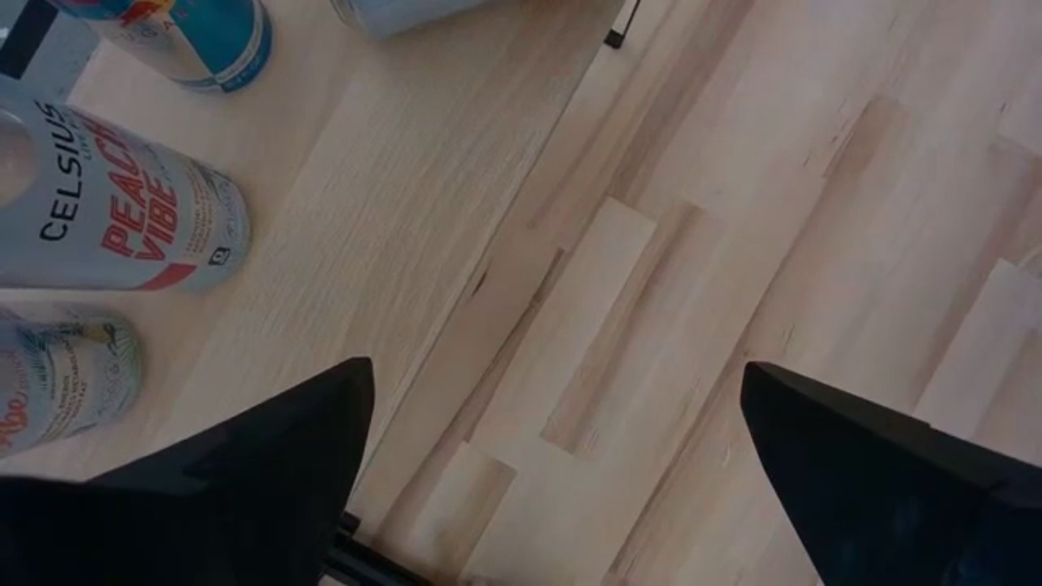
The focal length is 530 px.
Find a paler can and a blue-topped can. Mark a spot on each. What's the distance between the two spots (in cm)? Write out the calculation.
Paler can: at (70, 349), depth ~ 18.9 cm
Blue-topped can: at (201, 39), depth ~ 19.4 cm
Difference across the image ~ 12.3 cm
Depth difference = 19.4 - 18.9 = 0.5 cm
Total distance = sqrt(difference across the image**2 + depth difference**2) = sqrt(12.3**2 + 0.5**2) = 12.3 cm
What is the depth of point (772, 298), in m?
0.384
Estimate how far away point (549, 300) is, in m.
0.381
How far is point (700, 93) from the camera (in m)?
0.382
